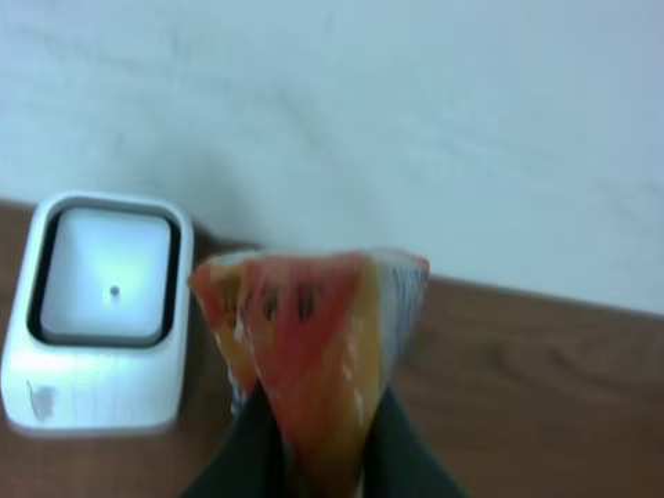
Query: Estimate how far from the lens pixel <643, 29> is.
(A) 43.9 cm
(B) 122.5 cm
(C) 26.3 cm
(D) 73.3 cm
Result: (C) 26.3 cm
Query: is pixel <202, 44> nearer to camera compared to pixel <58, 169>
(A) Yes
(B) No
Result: (A) Yes
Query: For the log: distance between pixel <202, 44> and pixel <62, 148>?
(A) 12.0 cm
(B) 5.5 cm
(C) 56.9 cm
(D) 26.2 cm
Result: (A) 12.0 cm
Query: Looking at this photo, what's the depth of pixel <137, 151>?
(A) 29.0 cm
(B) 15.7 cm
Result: (A) 29.0 cm
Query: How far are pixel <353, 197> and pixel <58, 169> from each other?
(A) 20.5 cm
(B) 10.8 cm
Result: (A) 20.5 cm
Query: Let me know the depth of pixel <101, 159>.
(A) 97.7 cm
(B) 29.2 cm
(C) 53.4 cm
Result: (B) 29.2 cm
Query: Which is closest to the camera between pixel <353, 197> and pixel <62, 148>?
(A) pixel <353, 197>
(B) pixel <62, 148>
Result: (B) pixel <62, 148>
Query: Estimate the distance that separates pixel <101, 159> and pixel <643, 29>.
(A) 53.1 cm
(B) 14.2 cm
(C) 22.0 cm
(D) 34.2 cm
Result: (D) 34.2 cm
